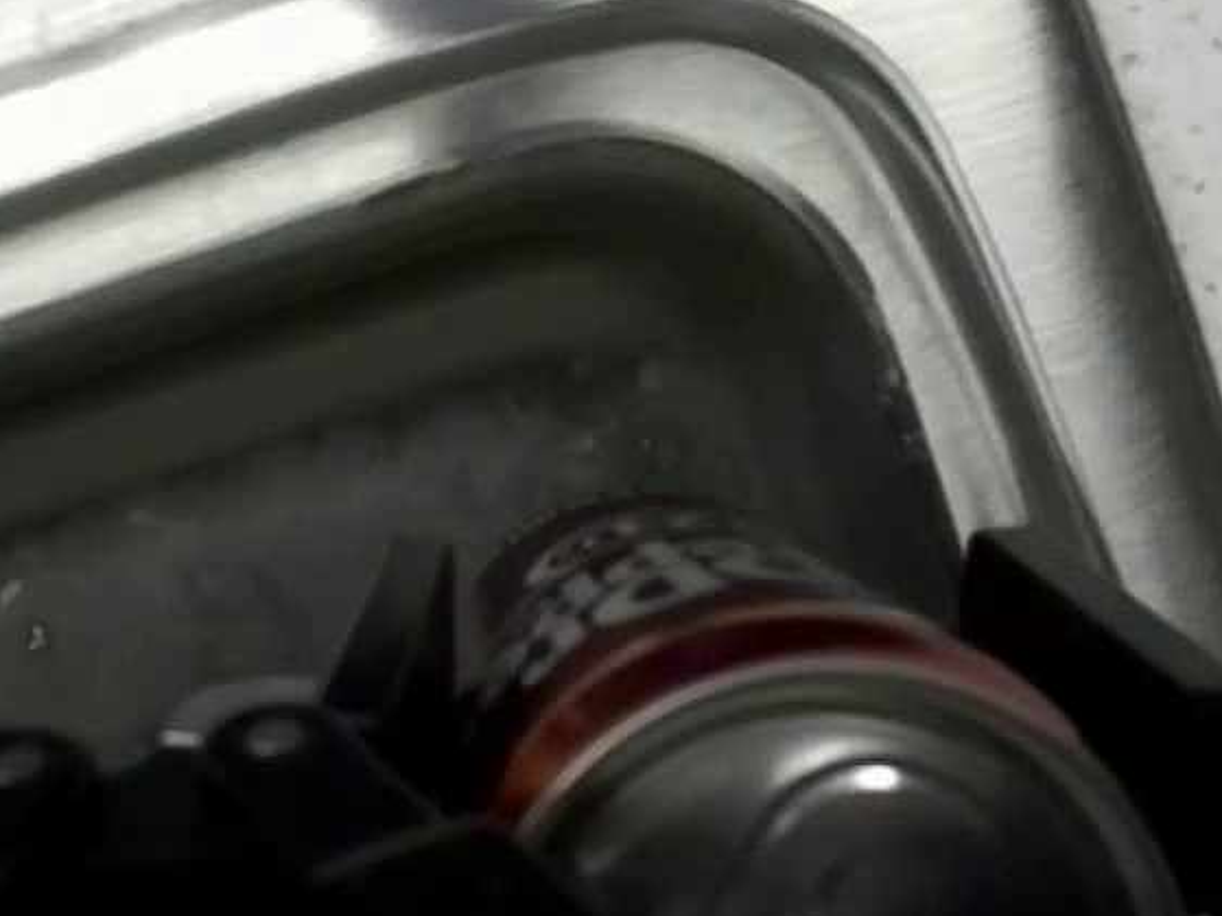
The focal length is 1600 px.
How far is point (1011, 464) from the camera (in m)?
0.280
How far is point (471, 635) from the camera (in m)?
0.173
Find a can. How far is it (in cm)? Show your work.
Location: (803, 788)
Edges: (487, 728), (1075, 733)
Size in pixels = √((1075 - 487)² + (733 - 728)²) = 588 px
Actual size ≈ 4.5 cm
Depth = focal length · actual size / size in pixels = 1600 · 4.5 / 588 = 12.2 cm
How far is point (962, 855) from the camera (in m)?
0.118
